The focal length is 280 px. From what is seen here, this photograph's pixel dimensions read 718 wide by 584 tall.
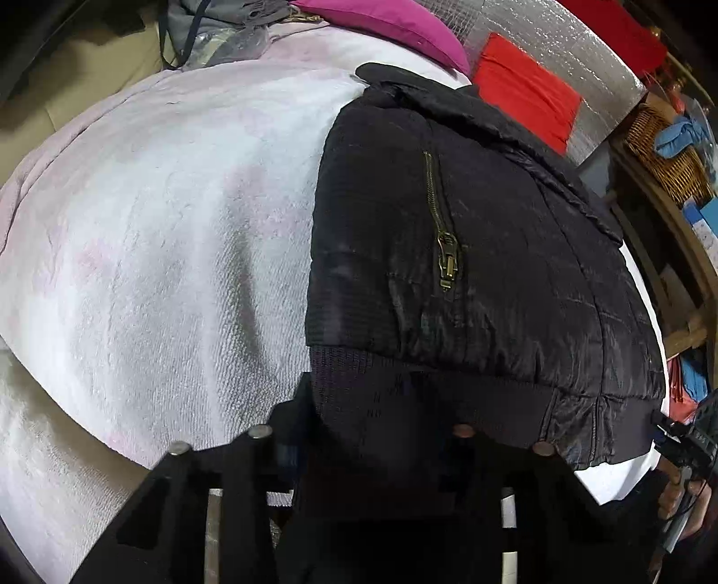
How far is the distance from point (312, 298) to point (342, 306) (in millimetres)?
14

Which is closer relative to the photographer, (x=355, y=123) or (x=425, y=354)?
(x=425, y=354)

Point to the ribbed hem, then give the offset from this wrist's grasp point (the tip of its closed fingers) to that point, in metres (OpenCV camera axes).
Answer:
(385, 386), offset (0.011, -0.004, -0.026)

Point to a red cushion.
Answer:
(524, 89)

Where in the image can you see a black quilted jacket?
[470, 251]

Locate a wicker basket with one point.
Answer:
[676, 174]

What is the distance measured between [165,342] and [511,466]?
5.86 inches

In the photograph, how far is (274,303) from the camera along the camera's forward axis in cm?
13.1

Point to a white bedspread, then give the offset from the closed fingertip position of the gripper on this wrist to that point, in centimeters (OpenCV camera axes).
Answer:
(156, 251), offset (-11.4, -6.7, -0.7)

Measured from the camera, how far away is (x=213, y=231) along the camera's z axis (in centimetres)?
13.6

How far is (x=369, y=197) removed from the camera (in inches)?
5.47

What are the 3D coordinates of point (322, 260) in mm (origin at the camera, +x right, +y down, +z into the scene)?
(-16, -21, 120)

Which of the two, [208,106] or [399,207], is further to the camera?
[208,106]

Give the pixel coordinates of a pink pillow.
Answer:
(382,23)

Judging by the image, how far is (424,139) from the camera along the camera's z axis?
0.204 meters

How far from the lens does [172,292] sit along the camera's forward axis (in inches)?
4.68

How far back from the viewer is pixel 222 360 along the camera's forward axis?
114mm

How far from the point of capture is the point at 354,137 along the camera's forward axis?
160mm

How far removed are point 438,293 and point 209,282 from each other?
0.113m

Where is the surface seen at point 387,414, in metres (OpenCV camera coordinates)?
(0.012, 0.041, 0.101)

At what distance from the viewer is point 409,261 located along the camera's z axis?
0.128 m

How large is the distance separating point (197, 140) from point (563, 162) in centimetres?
50.5

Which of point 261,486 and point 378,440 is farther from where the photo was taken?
point 378,440
